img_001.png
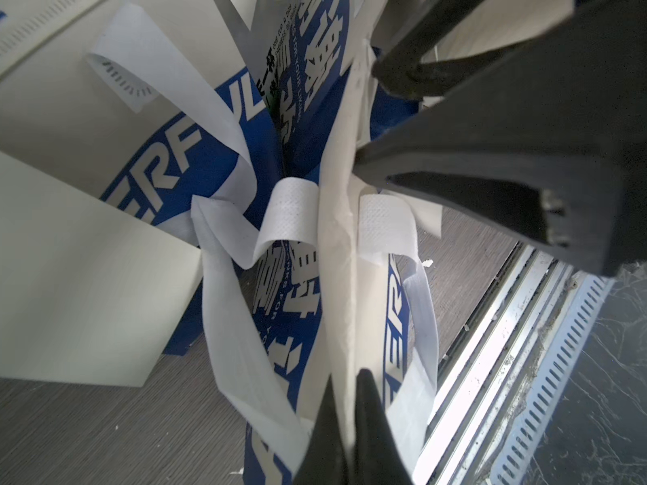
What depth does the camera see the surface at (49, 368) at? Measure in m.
approximately 0.121m
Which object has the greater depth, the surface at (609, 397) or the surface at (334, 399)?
the surface at (609, 397)
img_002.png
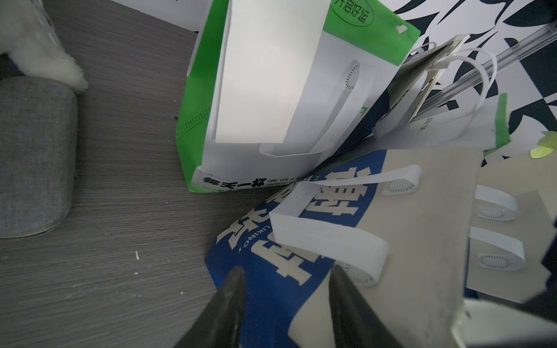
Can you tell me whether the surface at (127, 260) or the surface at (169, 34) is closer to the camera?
the surface at (127, 260)
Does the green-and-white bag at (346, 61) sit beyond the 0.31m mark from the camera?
nope
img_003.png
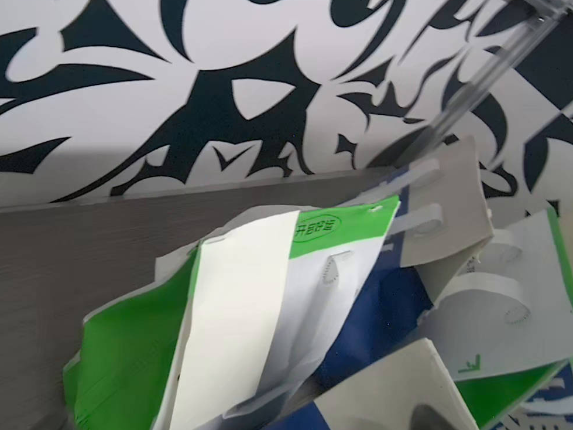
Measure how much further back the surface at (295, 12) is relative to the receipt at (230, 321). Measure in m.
approximately 0.253m
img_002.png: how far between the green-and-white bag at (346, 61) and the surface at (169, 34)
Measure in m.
approximately 0.344m
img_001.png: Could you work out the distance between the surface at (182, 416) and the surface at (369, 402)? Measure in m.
approximately 0.282m
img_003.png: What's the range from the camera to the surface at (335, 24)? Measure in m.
approximately 0.530m
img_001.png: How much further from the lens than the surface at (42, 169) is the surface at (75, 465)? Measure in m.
approximately 0.139m
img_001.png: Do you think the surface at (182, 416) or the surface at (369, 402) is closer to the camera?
the surface at (369, 402)
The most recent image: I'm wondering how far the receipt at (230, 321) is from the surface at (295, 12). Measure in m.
approximately 0.381m
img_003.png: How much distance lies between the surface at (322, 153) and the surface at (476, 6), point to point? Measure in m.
approximately 0.332m
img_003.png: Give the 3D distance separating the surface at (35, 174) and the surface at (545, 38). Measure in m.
approximately 0.953m
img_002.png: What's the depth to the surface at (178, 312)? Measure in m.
approximately 0.228m
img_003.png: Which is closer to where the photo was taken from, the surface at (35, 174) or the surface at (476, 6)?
the surface at (35, 174)
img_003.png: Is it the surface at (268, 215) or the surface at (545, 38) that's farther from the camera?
the surface at (545, 38)
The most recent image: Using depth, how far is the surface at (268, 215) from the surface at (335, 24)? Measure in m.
approximately 0.407m
